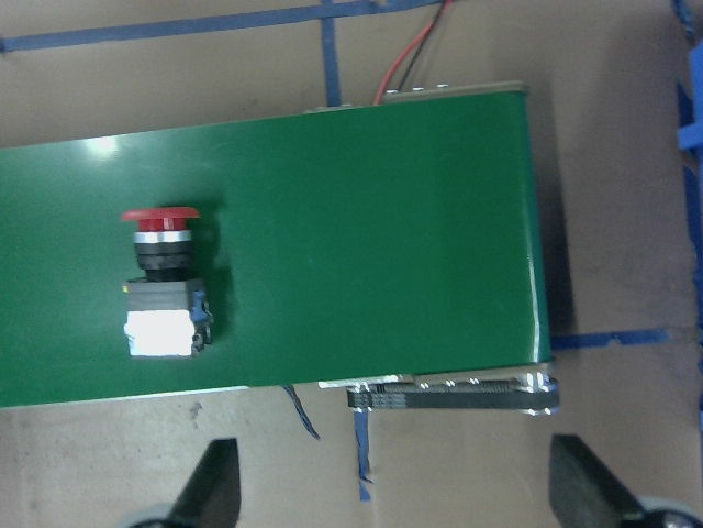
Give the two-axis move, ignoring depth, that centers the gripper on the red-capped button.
11.9 centimetres left / 7.2 centimetres up
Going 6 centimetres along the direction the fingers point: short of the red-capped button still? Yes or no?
yes
